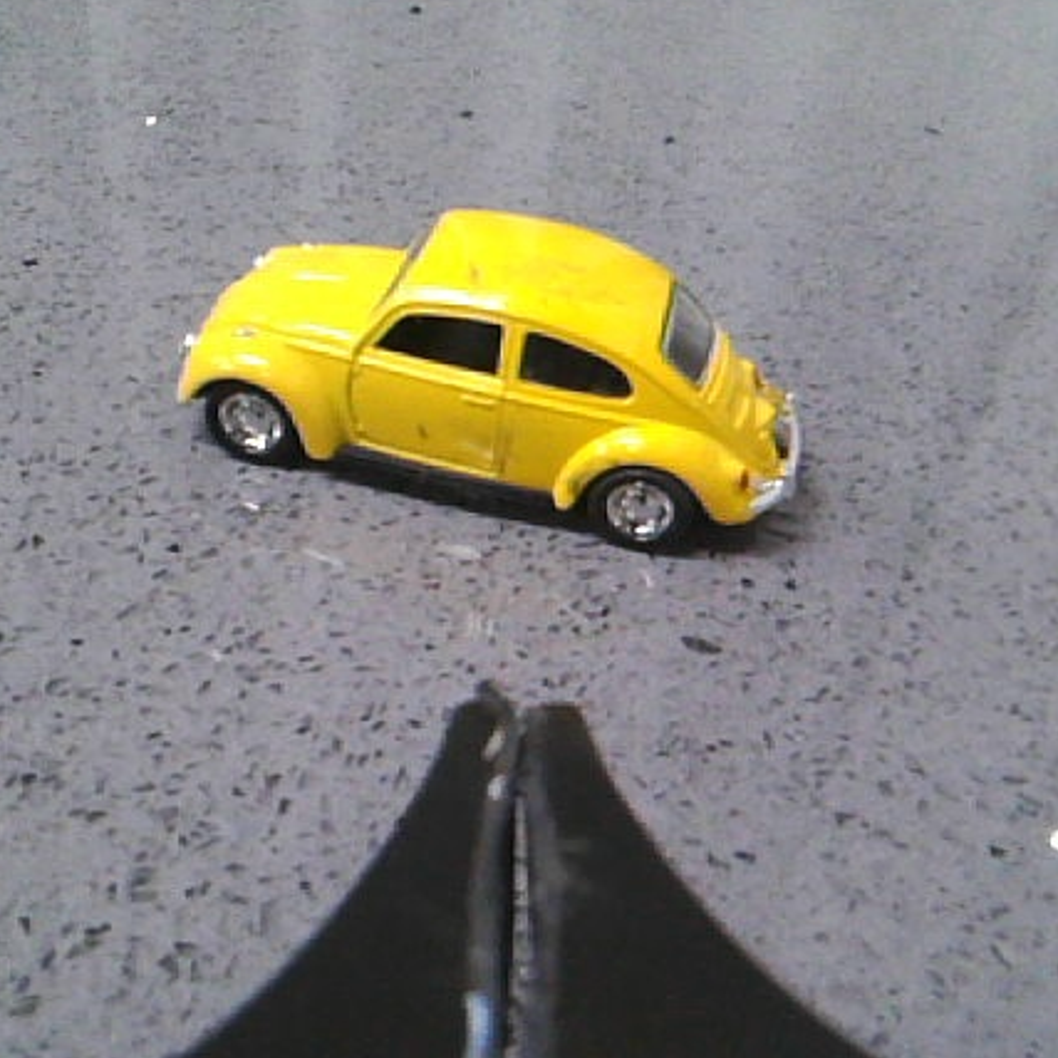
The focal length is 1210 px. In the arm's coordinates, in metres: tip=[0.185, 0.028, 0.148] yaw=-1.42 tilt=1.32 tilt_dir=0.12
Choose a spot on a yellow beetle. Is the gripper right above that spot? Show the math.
Yellow beetle: at (526, 353)
Where the gripper would land: (493, 1021)
Gap right in the picture ≈ 0.003 m
Gap up in the picture ≈ 0.093 m
Picture right, in the arm's axes = (cos(yaw), sin(yaw)) = (cos(-1.42), sin(-1.42)) = (0.150, -0.989)
Picture up, in the arm's axes = (-sin(yaw), cos(yaw)) = (0.989, 0.150)
Move = gap right × picture right + gap up × picture up = 0.003 × (0.150, -0.989) + 0.093 × (0.989, 0.150) = (0.092, 0.011) m
New position = tip + move = (0.185, 0.028) + (0.092, 0.011) = (0.277, 0.039) m
Length of the move = √(0.092² + 0.011²) = 0.093 m
Lined up (within 0.02 m)? 0.093 ≥ 0.02, so no
